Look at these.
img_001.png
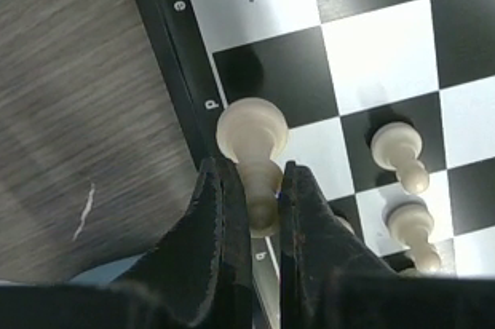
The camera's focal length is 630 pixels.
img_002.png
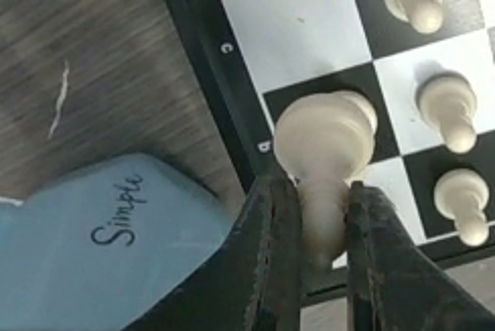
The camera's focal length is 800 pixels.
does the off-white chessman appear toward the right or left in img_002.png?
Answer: right
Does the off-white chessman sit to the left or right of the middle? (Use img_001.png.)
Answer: right
